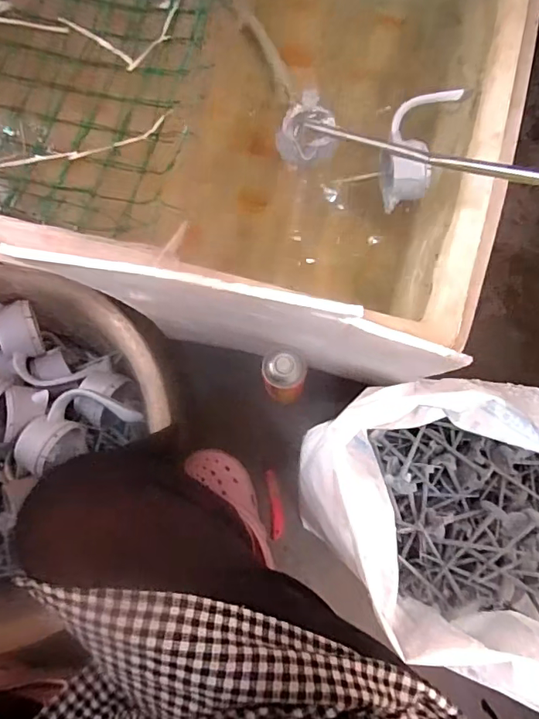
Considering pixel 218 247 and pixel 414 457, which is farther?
pixel 218 247

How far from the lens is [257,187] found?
911mm

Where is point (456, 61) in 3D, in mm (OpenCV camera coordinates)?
(339, -540, 897)

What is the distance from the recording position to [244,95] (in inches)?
36.87

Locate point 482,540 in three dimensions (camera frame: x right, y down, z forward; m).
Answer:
(0.273, 0.231, 0.634)

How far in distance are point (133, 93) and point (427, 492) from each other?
750 mm

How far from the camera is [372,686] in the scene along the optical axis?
15.59 inches

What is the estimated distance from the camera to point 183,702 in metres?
0.38

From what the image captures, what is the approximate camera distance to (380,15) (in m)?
0.93

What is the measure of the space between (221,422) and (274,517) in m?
0.19

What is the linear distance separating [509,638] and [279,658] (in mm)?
264

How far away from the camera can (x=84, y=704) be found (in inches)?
19.41

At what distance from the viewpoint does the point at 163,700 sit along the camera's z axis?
38.4 centimetres

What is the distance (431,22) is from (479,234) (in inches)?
19.34

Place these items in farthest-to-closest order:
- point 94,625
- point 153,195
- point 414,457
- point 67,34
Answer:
point 67,34, point 153,195, point 414,457, point 94,625

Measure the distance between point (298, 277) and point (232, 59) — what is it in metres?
0.41

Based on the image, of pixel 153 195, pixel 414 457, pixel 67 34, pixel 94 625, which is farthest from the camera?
pixel 67 34

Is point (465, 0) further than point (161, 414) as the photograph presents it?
Yes

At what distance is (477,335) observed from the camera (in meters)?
0.89

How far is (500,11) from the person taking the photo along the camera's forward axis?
2.550 ft

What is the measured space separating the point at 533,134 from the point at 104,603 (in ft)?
3.71

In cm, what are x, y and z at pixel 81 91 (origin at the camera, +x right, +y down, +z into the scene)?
(-30.1, -43.0, 80.2)

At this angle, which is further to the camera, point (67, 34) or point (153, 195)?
point (67, 34)
